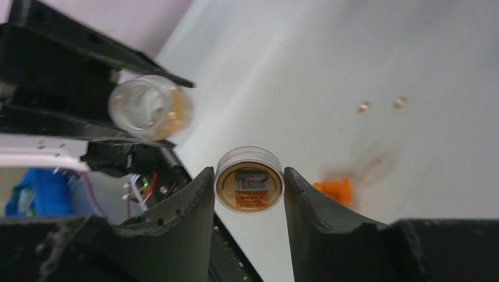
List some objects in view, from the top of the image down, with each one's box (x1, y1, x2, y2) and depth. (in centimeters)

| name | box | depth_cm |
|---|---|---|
| small gold bead | [393, 98, 406, 110] | 33.3 |
| small gold bead | [357, 102, 370, 113] | 35.8 |
| blue plastic bin | [5, 168, 72, 216] | 71.1 |

